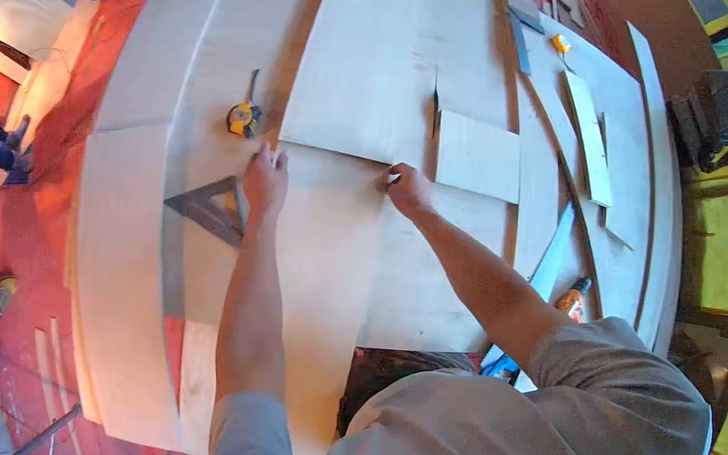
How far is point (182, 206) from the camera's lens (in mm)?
624

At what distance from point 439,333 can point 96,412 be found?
0.942 meters

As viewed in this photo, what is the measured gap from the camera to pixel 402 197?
0.620 metres

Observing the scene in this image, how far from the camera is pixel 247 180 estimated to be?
1.830 ft

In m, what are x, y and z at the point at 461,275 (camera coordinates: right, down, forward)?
(0.154, 0.073, 0.480)

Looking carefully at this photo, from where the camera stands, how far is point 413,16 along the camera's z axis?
74.6 cm

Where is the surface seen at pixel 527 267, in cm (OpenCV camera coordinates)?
(43.9, 9.9, 76.1)

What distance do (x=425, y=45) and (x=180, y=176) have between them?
2.325 feet

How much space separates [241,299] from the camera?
1.325 ft

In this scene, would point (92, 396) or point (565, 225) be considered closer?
point (92, 396)

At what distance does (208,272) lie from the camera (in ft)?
2.078

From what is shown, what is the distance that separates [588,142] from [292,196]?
0.904 m

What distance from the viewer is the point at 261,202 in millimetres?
526

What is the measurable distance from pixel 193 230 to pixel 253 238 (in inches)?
10.11

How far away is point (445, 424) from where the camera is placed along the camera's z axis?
278 millimetres

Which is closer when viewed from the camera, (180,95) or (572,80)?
(180,95)

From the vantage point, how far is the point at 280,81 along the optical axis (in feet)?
2.162

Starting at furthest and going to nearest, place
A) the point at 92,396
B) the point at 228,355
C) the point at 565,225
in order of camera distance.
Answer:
the point at 565,225 → the point at 92,396 → the point at 228,355

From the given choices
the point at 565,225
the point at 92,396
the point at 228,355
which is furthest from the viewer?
the point at 565,225

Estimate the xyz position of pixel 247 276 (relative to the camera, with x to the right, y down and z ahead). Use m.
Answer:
(-0.168, 0.069, 0.433)

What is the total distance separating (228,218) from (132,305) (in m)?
0.712

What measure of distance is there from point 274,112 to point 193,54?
0.306 m
